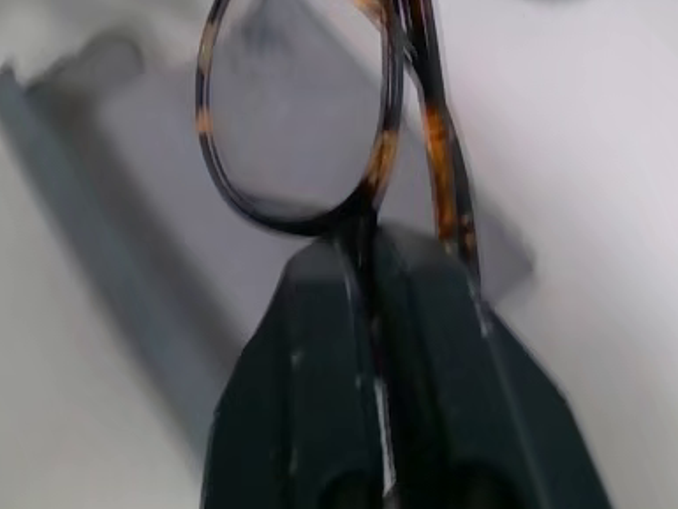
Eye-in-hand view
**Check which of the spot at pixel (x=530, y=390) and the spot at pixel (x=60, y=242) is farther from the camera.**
The spot at pixel (x=60, y=242) is farther.

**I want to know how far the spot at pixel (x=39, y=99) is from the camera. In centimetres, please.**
About 25cm.

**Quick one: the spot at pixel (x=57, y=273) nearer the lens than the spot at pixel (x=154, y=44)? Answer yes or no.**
yes

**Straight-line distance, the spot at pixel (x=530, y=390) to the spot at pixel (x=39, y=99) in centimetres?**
Estimated: 23cm.

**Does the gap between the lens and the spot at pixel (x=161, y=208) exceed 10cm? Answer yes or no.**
yes

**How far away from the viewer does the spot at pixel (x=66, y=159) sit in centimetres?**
Close to 23cm.

